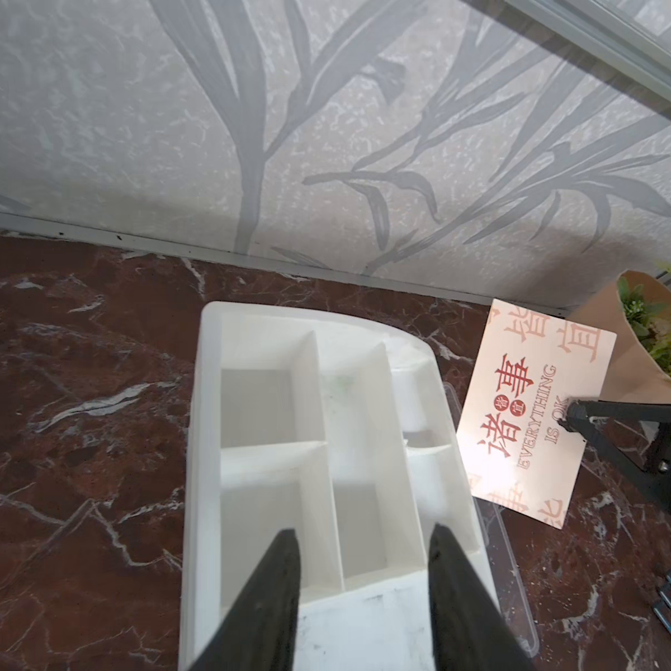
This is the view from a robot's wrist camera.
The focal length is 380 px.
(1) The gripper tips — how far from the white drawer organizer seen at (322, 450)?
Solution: approx. 10.0cm
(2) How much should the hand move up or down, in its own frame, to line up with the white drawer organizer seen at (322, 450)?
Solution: down 4.9cm
